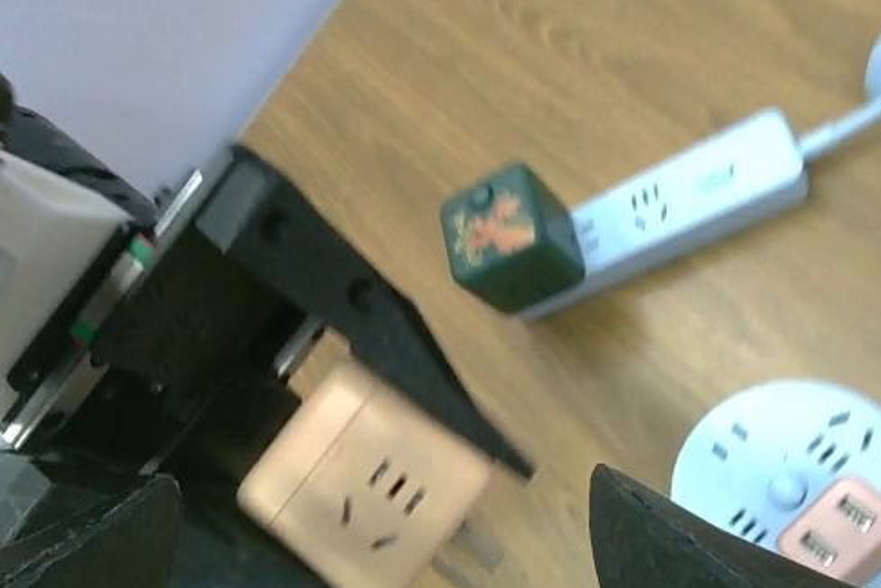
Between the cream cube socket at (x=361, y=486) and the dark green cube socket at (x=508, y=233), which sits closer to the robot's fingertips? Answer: cream cube socket
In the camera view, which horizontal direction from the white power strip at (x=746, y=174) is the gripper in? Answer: left
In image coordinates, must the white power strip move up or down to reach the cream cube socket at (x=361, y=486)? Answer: down
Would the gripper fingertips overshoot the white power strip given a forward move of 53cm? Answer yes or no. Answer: yes
